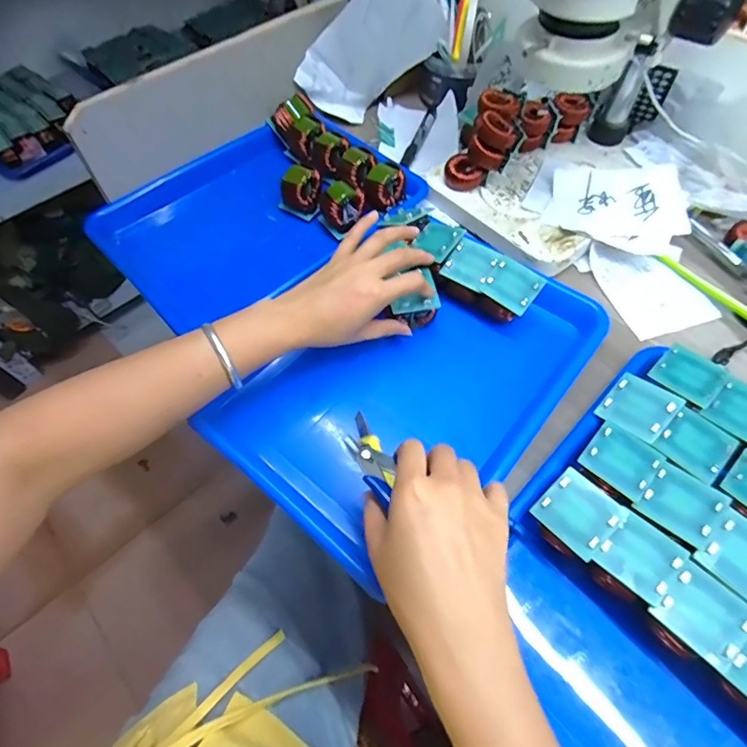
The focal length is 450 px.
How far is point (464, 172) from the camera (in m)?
0.51
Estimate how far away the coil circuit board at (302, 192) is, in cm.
52.3
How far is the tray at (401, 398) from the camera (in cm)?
40.4
